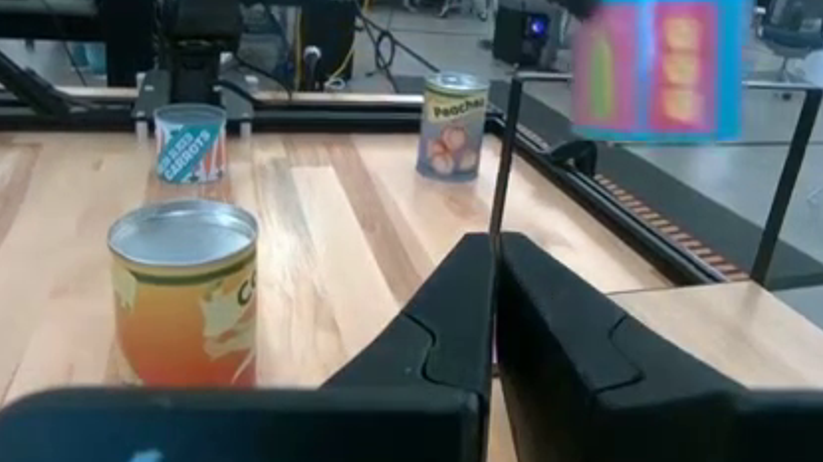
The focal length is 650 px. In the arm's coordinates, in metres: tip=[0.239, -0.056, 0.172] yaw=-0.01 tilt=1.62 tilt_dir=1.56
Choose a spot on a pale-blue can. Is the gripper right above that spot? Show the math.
Pale-blue can: at (663, 52)
Going straight down, the gripper lands: below the image
Offset right in the image ≈ 0.067 m
Offset up in the image ≈ 0.115 m
Image right, in the arm's axes = (cos(yaw), sin(yaw)) = (cos(-0.01), sin(-0.01)) = (1.000, -0.010)
Image up, in the arm's axes = (-sin(yaw), cos(yaw)) = (0.010, 1.000)
Move = offset right × image right + offset up × image up = 0.067 × (1.000, -0.010) + 0.115 × (0.010, 1.000) = (0.068, 0.114) m
Target = tip + move = (0.239, -0.056) + (0.068, 0.114) = (0.307, 0.058) m
Distance to move = √(0.068² + 0.114²) = 0.133 m
Lined up (within 0.02 m)? 0.133 ≥ 0.02, so no
